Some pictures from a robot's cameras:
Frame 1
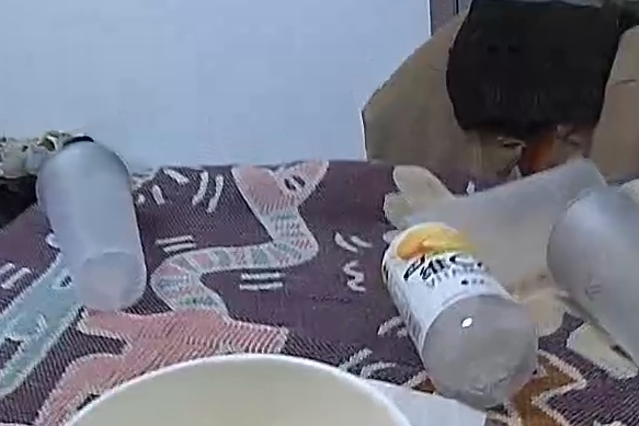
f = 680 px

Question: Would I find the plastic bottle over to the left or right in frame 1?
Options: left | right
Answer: right

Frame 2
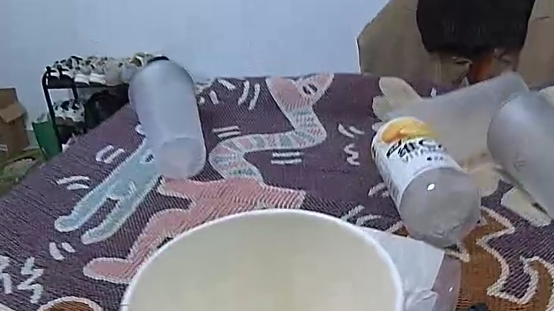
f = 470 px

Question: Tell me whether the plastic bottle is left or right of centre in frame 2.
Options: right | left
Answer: right

